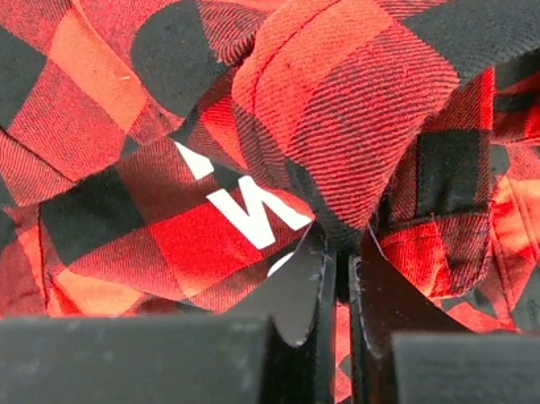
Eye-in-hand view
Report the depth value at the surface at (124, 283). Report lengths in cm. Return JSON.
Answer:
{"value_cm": 24.1}
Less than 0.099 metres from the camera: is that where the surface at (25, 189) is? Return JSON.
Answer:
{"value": false}
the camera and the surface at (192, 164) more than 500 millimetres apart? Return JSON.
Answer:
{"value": false}
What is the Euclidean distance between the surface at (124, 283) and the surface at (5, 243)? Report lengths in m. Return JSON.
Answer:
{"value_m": 0.061}
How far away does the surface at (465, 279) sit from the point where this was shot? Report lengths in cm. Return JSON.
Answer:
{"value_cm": 15.4}
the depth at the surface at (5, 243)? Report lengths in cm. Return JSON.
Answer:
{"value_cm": 25.5}
